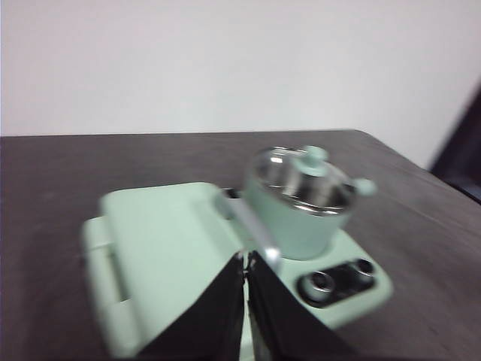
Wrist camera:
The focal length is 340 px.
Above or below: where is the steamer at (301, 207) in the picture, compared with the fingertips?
above

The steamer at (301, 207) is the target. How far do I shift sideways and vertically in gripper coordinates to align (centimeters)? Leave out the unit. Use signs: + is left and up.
(-6.7, -10.7)

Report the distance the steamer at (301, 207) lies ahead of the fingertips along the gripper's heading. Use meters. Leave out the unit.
0.279

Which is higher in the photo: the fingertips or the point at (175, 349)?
the fingertips

